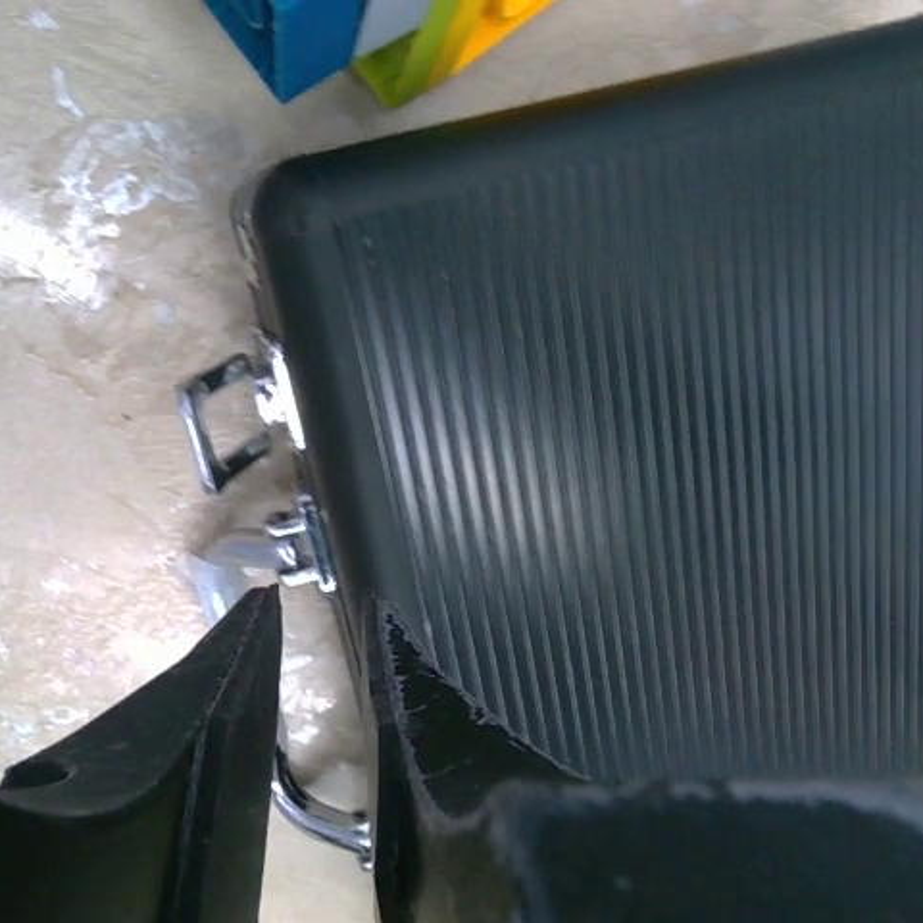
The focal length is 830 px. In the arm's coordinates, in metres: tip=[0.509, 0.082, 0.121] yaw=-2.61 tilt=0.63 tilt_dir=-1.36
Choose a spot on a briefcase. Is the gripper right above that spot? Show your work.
Briefcase: at (691, 425)
Where the gripper would land: (255, 466)
Gap right in the picture ≈ 0.103 m
Gap up in the picture ≈ 0.019 m
Picture right, in the arm's axes = (cos(yaw), sin(yaw)) = (cos(-2.61), sin(-2.61)) = (-0.862, -0.507)
Picture up, in the arm's axes = (-sin(yaw), cos(yaw)) = (0.507, -0.862)
Move = gap right × picture right + gap up × picture up = 0.103 × (-0.862, -0.507) + 0.019 × (0.507, -0.862) = (-0.079, -0.069) m
Goal = tip + move = (0.509, 0.082) + (-0.079, -0.069) = (0.430, 0.013) m
Distance to move = √((-0.079)² + (-0.069)²) = 0.105 m
Lined up (within 0.02 m)? 0.105 ≥ 0.02, so no
